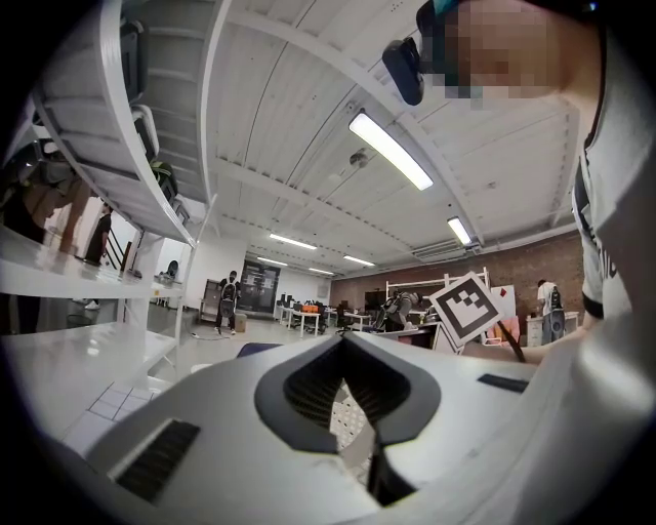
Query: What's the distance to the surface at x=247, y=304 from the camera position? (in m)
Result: 4.216
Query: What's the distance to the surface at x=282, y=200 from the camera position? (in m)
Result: 2.649
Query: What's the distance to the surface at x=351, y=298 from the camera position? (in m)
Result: 4.999
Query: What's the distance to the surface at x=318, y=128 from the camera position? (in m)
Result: 1.389
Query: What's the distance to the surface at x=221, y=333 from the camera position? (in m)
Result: 2.780
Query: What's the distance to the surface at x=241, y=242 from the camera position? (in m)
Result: 4.086
